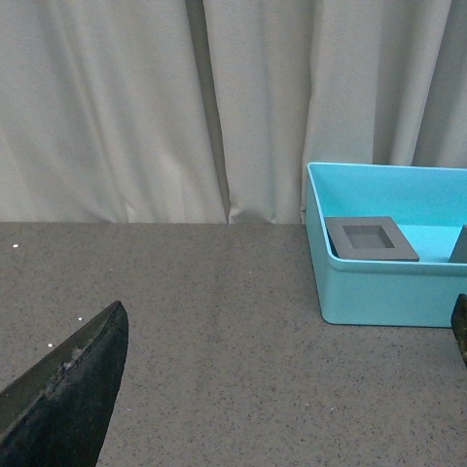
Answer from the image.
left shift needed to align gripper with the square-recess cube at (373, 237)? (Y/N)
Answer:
N.
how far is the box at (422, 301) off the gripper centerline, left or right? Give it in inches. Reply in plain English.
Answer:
The side offset from the fingertips to the box at (422, 301) works out to 7.1 in to the right.
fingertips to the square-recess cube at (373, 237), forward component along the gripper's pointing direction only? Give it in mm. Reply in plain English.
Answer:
Counting only the direction the gripper points, the square-recess cube at (373, 237) is ahead of the jaw tips by 335 mm.
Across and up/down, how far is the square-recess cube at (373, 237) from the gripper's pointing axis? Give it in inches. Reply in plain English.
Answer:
The sideways and vertical offset from the gripper's axis to the square-recess cube at (373, 237) is 5.6 in to the right and 6.7 in down.
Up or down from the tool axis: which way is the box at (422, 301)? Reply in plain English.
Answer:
In the gripper's frame, pointing straight at the box at (422, 301) requires the gripper to move down.
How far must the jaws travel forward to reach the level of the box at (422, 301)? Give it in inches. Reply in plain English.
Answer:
The approach depth from the fingertips to the box at (422, 301) is about 9.9 in.
